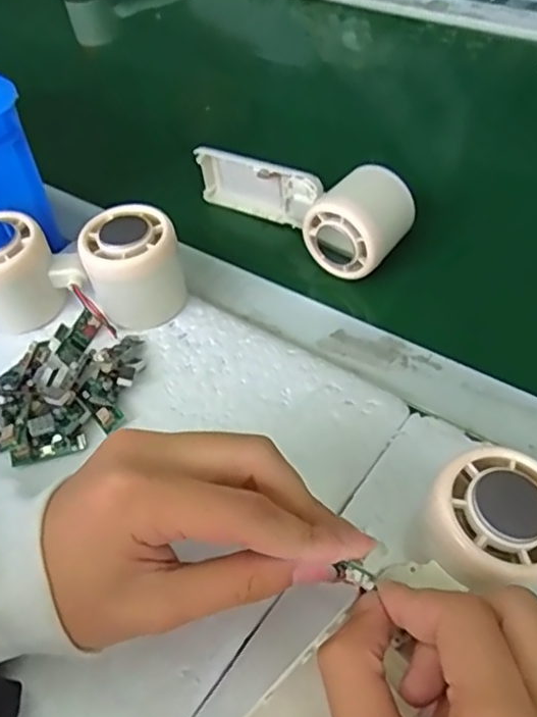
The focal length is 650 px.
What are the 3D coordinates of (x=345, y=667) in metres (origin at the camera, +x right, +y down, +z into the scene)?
(0.025, 0.099, 0.203)

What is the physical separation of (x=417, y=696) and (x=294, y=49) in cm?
122.5

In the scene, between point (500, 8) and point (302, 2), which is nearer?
point (500, 8)

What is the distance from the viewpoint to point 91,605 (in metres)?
0.225

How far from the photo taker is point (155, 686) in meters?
0.270

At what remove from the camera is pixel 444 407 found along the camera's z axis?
36.2 centimetres

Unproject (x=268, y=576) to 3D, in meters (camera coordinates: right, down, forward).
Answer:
(0.000, 0.080, 0.235)

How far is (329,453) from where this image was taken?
1.103 feet

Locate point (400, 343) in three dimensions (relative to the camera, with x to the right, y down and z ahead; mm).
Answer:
(81, -9, 394)

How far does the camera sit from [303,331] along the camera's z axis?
40.6 cm

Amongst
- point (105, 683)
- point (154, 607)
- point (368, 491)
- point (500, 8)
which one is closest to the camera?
point (154, 607)

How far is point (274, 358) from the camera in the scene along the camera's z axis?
37.7 cm

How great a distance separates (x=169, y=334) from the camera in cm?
39.8

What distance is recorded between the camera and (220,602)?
235 millimetres

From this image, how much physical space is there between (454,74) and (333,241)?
49.0cm

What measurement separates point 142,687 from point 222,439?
4.67 inches

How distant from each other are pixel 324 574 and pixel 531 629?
74 millimetres

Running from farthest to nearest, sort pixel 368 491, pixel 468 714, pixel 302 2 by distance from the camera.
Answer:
1. pixel 302 2
2. pixel 368 491
3. pixel 468 714

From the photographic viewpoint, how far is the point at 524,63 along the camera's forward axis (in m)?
0.775

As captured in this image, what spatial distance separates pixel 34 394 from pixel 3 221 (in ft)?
0.371

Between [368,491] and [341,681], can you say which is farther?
[368,491]

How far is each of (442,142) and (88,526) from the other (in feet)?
2.602

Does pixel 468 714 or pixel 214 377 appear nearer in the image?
pixel 468 714
